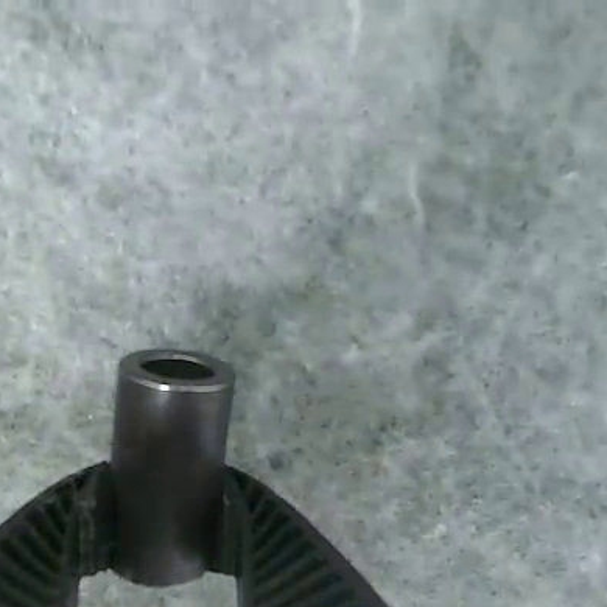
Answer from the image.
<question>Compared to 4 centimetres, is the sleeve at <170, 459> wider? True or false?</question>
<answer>false</answer>
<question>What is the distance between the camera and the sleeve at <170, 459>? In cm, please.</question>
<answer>11.2</answer>
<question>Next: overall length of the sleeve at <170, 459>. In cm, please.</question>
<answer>4.0</answer>
